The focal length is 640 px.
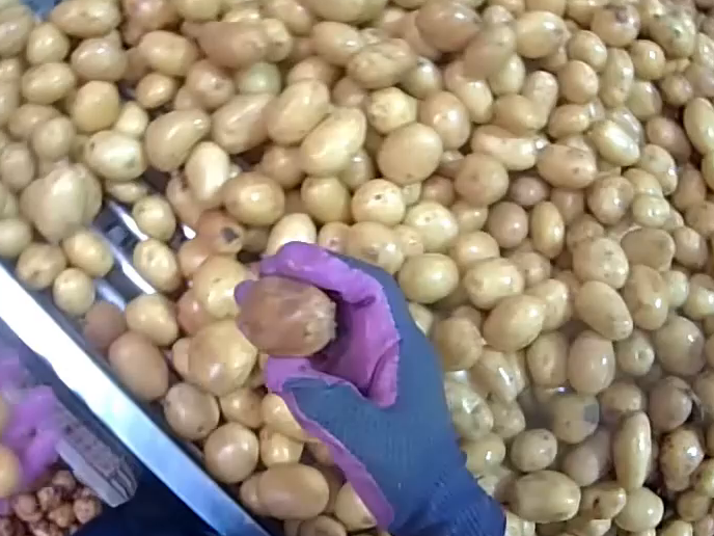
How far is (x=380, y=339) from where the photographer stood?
28.2 cm

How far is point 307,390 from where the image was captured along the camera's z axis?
0.269 metres

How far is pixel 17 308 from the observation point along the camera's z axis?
41.7cm

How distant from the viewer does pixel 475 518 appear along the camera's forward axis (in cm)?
29.0

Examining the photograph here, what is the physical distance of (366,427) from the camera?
26.8 centimetres

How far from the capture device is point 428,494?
281 mm
